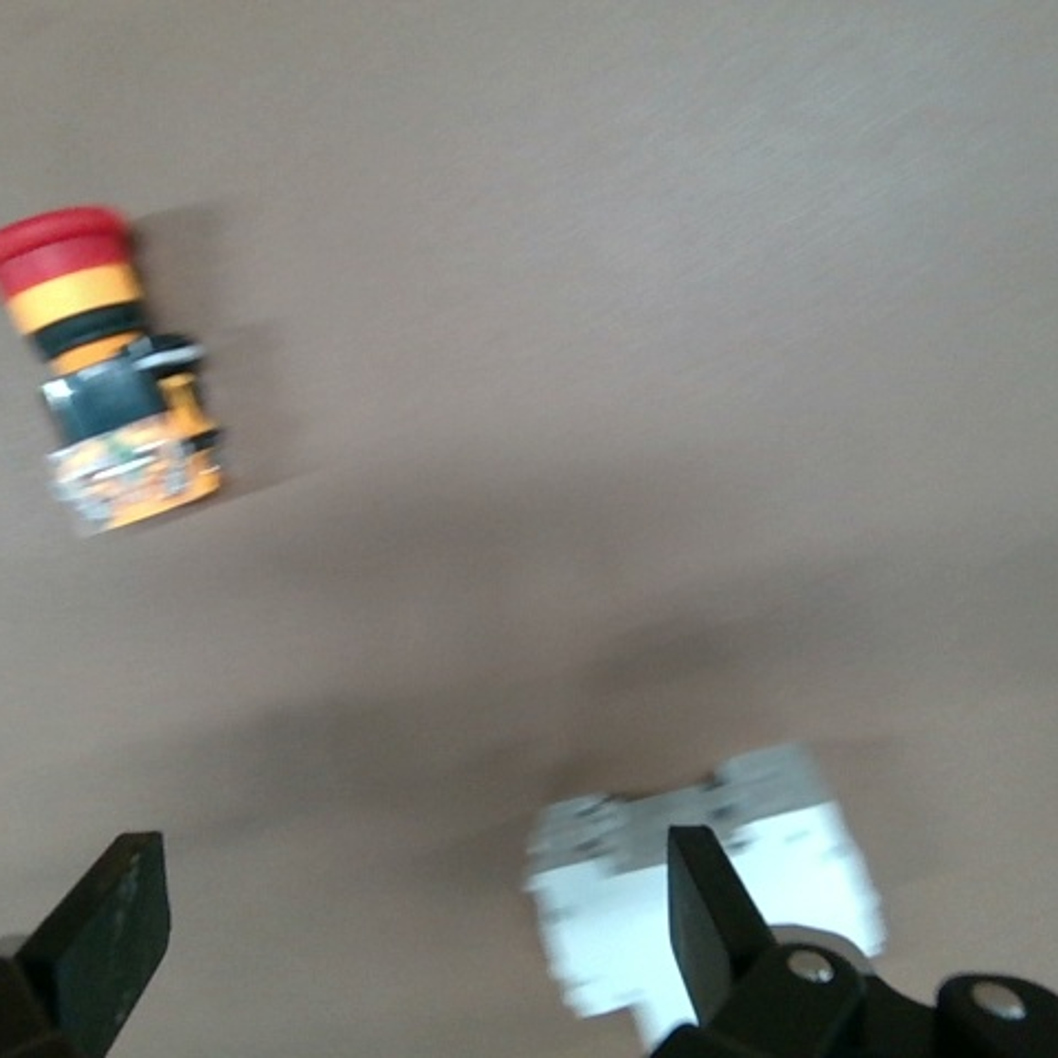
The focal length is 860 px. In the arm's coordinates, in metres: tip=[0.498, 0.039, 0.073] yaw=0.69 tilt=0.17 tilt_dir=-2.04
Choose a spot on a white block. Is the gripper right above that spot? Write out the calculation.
White block: pixel (807, 869)
Spot straight below the gripper: (475, 689)
Offset right in the image ≈ 0.086 m
Offset up in the image ≈ -0.029 m
Image right, in the arm's axes = (cos(yaw), sin(yaw)) = (cos(0.69), sin(0.69)) = (0.771, 0.637)
Image up, in the arm's axes = (-sin(yaw), cos(yaw)) = (-0.637, 0.771)
Move = offset right × image right + offset up × image up = 0.086 × (0.771, 0.637) + (-0.029) × (-0.637, 0.771) = (0.085, 0.032) m
Target = tip + move = (0.498, 0.039) + (0.085, 0.032) = (0.583, 0.071) m
Distance to move = √(0.085² + 0.032²) = 0.091 m
Lined up (within 0.02 m)? 0.091 ≥ 0.02, so no
